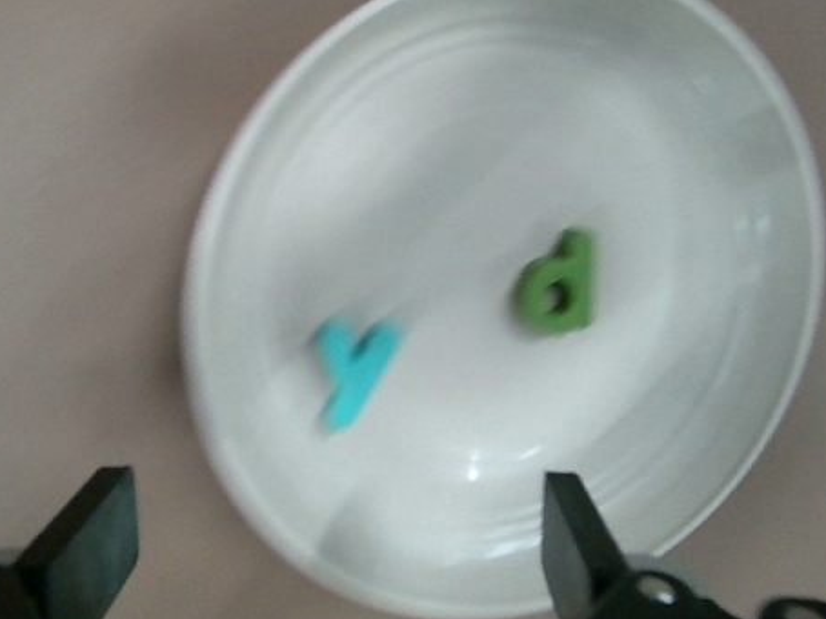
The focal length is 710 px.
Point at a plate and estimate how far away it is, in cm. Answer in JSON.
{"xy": [510, 101], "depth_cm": 21.1}
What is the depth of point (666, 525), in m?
0.24
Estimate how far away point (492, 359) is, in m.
0.23
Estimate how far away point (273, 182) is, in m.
0.19
